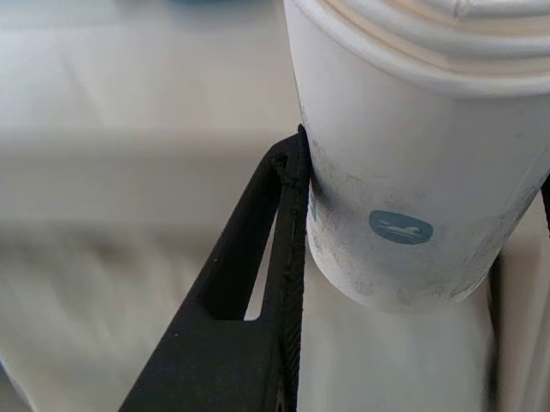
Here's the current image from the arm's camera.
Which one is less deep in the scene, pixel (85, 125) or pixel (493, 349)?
pixel (85, 125)
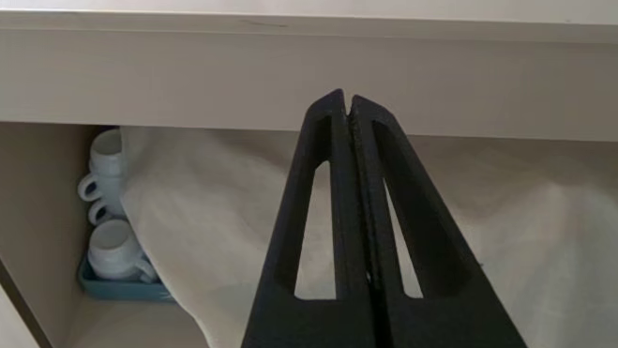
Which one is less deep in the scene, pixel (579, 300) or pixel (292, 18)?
pixel (292, 18)
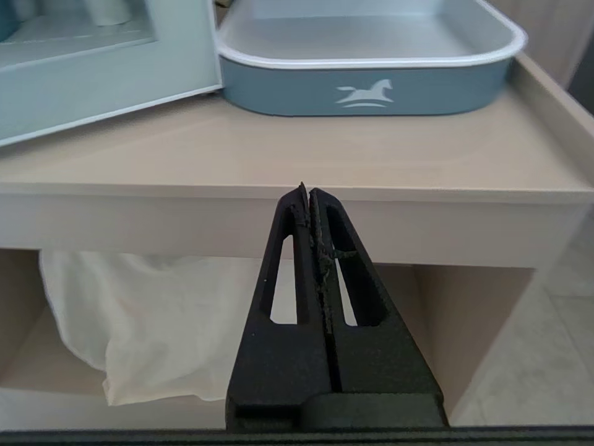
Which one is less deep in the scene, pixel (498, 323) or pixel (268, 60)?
pixel (268, 60)
